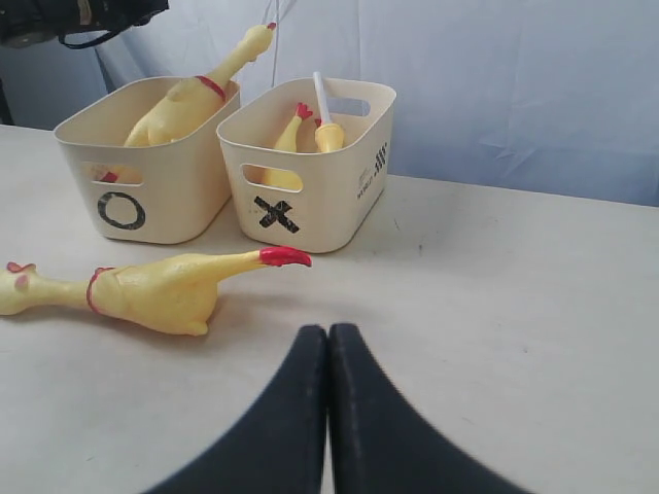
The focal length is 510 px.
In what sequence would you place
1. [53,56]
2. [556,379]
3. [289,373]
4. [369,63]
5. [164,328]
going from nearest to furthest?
[289,373]
[556,379]
[164,328]
[369,63]
[53,56]

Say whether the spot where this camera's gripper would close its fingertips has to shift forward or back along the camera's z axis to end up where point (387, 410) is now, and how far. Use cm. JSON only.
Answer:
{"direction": "back", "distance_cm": 4.0}

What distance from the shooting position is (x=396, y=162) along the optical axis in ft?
3.09

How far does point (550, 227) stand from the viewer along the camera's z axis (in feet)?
2.18

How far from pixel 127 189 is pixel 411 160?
50.9 cm

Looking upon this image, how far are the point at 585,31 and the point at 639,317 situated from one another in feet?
1.37

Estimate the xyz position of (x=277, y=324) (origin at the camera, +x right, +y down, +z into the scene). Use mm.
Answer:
(-53, 105, 535)

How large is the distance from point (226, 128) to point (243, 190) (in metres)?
0.08

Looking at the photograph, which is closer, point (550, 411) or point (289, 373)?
point (289, 373)

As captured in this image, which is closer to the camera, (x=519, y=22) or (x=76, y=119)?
(x=76, y=119)

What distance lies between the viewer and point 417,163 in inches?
36.54

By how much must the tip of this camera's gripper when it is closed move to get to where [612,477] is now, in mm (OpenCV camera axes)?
(215, 159, 267)

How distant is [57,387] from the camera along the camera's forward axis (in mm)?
481

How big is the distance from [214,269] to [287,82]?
36.0cm

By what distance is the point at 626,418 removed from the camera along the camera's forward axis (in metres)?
0.43

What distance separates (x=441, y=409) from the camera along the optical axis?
1.454 ft

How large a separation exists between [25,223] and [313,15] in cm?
54.2

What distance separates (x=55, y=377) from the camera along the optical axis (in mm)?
490

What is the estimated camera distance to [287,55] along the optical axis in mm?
902

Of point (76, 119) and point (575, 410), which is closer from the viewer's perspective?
point (575, 410)

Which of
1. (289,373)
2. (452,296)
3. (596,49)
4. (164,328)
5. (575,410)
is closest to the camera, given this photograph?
(289,373)

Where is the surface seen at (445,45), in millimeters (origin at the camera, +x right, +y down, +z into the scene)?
(182, -279, 792)

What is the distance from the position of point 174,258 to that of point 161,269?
17mm

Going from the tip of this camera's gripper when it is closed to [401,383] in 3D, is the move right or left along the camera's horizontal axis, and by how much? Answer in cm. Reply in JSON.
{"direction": "right", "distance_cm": 6.7}

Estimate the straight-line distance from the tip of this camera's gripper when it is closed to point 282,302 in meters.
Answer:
0.45

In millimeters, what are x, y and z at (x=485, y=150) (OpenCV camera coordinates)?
(269, -127, 869)

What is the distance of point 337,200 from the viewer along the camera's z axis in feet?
1.92
